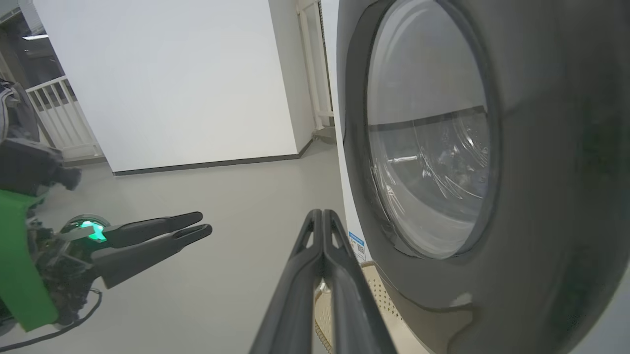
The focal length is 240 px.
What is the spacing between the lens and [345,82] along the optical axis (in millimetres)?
418

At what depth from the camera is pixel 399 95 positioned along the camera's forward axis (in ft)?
1.29

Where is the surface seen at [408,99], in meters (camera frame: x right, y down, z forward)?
(0.152, -0.124, 0.386)

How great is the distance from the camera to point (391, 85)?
1.284ft

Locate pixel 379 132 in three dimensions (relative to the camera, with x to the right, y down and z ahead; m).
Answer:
(0.118, -0.080, 0.435)

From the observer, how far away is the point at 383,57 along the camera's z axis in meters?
0.38

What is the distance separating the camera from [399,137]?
411mm

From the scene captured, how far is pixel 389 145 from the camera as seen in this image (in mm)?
427

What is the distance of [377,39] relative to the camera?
370mm

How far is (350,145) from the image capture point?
1.531ft

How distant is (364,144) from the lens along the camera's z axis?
45.7 cm
